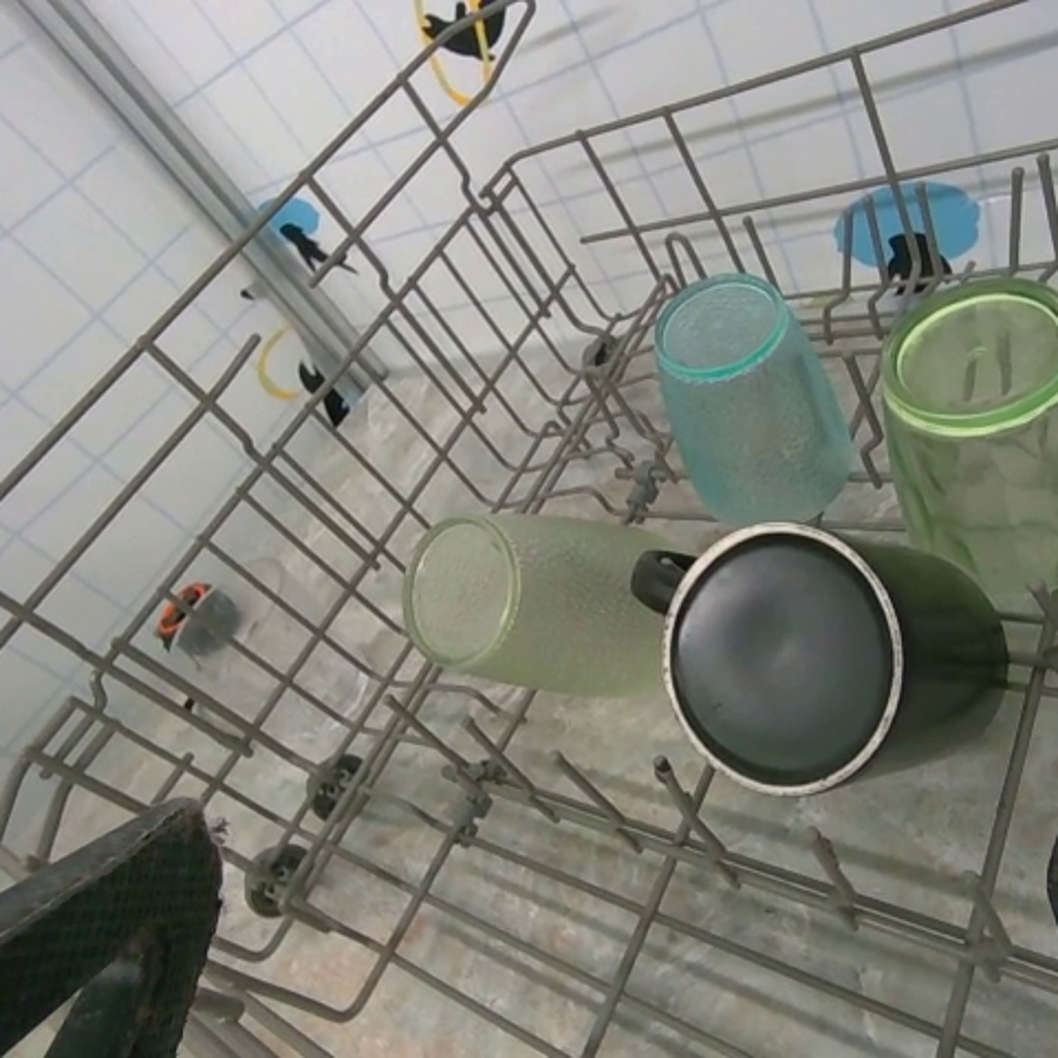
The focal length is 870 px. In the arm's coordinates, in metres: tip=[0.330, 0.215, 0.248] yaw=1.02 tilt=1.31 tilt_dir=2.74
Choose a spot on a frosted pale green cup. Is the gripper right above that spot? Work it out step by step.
Frosted pale green cup: pixel (530, 607)
Spot straight below the gripper: below the picture
Offset right in the picture ≈ -0.096 m
Offset up in the picture ≈ 0.159 m
Picture right, in the arm's axes = (cos(yaw), sin(yaw)) = (cos(1.02), sin(1.02)) = (0.523, 0.852)
Picture up, in the arm's axes = (-sin(yaw), cos(yaw)) = (-0.852, 0.523)
Move = offset right × picture right + offset up × picture up = -0.096 × (0.523, 0.852) + 0.159 × (-0.852, 0.523) = (-0.186, 0.001) m
Goal = tip + move = (0.330, 0.215) + (-0.186, 0.001) = (0.144, 0.216) m
Length of the move = √((-0.186)² + 0.001²) = 0.186 m
Lined up (within 0.02 m)? 0.186 ≥ 0.02, so no
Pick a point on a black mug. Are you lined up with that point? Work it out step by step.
Black mug: pixel (816, 662)
Spot straight below the gripper: below the picture
Offset right in the picture ≈ -0.003 m
Offset up in the picture ≈ 0.108 m
Picture right, in the arm's axes = (cos(yaw), sin(yaw)) = (cos(1.02), sin(1.02)) = (0.523, 0.852)
Picture up, in the arm's axes = (-sin(yaw), cos(yaw)) = (-0.852, 0.523)
Move = offset right × picture right + offset up × picture up = -0.003 × (0.523, 0.852) + 0.108 × (-0.852, 0.523) = (-0.094, 0.054) m
Goal = tip + move = (0.330, 0.215) + (-0.094, 0.054) = (0.236, 0.269) m
Length of the move = √((-0.094)² + 0.054²) = 0.108 m
Lined up (within 0.02 m)? 0.108 ≥ 0.02, so no
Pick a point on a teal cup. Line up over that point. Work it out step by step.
Teal cup: pixel (750, 400)
Spot straight below the gripper: below the picture
Offset right in the picture ≈ -0.006 m
Offset up in the picture ≈ 0.231 m
Picture right, in the arm's axes = (cos(yaw), sin(yaw)) = (cos(1.02), sin(1.02)) = (0.523, 0.852)
Picture up, in the arm's axes = (-sin(yaw), cos(yaw)) = (-0.852, 0.523)
Move = offset right × picture right + offset up × picture up = -0.006 × (0.523, 0.852) + 0.231 × (-0.852, 0.523) = (-0.200, 0.116) m
Goal = tip + move = (0.330, 0.215) + (-0.200, 0.116) = (0.130, 0.331) m
Length of the move = √((-0.200)² + 0.116²) = 0.231 m
Already lined up (within 0.02 m)? 0.231 ≥ 0.02, so no
